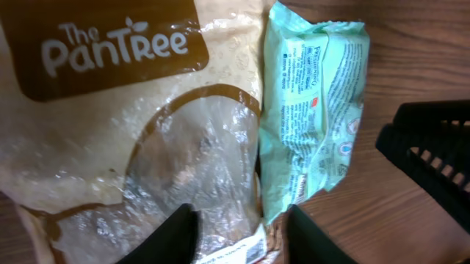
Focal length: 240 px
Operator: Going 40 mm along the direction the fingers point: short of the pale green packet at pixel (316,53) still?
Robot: yes
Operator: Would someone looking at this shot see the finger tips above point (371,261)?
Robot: yes
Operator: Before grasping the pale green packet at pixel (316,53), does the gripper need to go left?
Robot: no
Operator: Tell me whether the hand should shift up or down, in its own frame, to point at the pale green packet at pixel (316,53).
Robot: up
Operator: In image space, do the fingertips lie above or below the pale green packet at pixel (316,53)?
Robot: below
